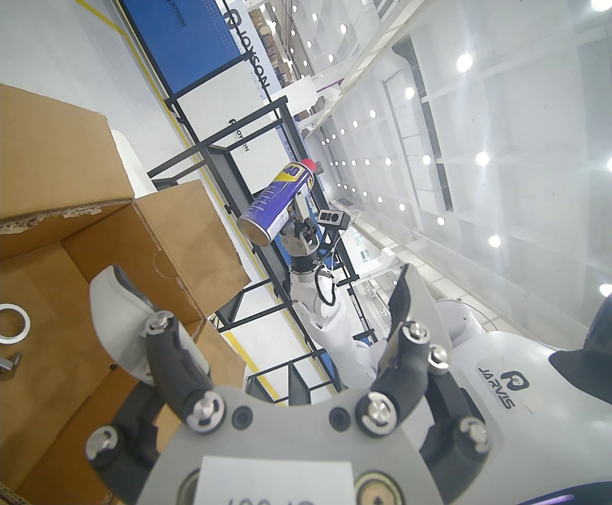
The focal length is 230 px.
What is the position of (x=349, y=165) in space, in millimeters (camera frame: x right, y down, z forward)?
(1678, -2680, 6670)

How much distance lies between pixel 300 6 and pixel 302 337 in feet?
21.879

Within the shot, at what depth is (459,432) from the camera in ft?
0.204

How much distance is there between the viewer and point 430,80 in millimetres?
4033

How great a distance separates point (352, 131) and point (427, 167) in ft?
8.076

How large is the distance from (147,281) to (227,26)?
3267mm

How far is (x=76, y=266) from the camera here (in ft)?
1.198

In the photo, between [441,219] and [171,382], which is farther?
[441,219]

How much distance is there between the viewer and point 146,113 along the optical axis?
2076 mm

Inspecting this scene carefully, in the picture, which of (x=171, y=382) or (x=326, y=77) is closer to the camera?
(x=171, y=382)

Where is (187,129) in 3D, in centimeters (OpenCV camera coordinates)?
(-128.1, -154.0, 272.0)

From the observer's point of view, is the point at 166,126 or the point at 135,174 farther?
the point at 166,126

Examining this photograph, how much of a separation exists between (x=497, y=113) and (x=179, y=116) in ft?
15.545

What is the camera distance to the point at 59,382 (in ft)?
0.906

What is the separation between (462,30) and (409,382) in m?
5.438

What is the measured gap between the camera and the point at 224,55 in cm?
245.6

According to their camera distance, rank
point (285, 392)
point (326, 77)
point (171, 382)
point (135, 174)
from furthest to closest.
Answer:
1. point (326, 77)
2. point (285, 392)
3. point (135, 174)
4. point (171, 382)

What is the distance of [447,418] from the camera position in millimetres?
69

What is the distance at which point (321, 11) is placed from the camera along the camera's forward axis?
4.320 meters

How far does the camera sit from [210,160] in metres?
0.869

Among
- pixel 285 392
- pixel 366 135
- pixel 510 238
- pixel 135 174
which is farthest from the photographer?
pixel 366 135

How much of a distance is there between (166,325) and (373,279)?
6598 millimetres

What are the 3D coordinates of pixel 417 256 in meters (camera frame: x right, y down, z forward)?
(3.438, -0.001, 6.249)
